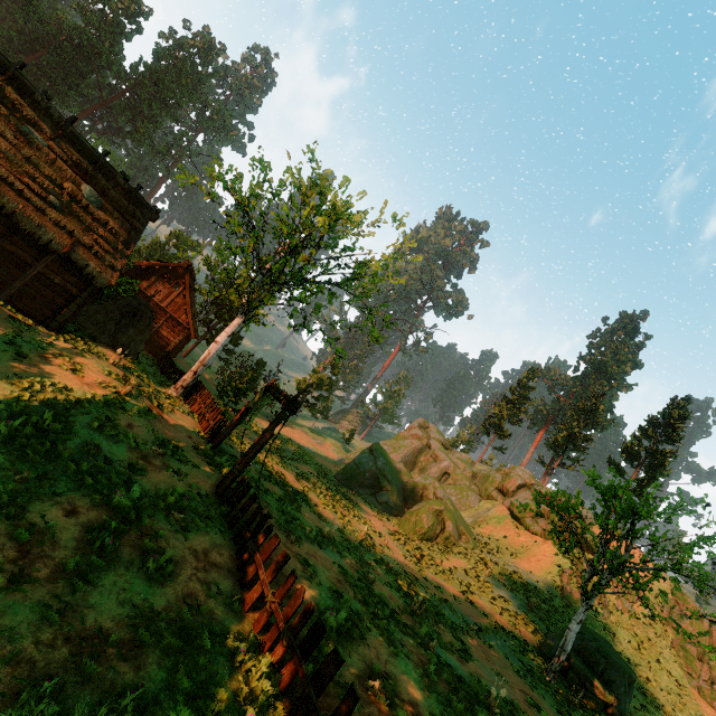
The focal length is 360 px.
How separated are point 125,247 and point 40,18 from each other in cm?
6428

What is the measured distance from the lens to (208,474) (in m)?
11.8

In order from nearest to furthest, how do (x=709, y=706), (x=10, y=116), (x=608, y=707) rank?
(x=10, y=116) → (x=608, y=707) → (x=709, y=706)

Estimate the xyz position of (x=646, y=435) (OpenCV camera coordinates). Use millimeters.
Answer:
(30603, 8260, 38031)

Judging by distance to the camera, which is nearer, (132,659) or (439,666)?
(132,659)

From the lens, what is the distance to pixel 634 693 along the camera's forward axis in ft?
65.6

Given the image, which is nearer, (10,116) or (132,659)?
(132,659)

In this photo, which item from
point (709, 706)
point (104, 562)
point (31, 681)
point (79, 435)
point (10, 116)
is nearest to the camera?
point (31, 681)

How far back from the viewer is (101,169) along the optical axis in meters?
18.2

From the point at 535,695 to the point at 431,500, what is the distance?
16505mm

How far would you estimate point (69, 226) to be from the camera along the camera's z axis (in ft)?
51.6

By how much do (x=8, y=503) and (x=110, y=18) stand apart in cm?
7885

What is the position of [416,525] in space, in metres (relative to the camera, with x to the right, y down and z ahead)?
(4.66, 13.26, 28.39)

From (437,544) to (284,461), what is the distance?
13.7 meters

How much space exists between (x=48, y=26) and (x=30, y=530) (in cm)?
7811

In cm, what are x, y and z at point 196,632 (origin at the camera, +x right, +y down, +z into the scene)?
(-282, 478, 623)

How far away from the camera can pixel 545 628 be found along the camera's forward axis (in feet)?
68.8

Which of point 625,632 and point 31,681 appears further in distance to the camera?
point 625,632

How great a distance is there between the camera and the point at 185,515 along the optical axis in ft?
29.7

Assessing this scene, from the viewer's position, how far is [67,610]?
5.69 m

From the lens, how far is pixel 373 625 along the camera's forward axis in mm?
10328

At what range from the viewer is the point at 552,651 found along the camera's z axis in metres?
17.4

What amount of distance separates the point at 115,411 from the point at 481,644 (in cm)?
1758
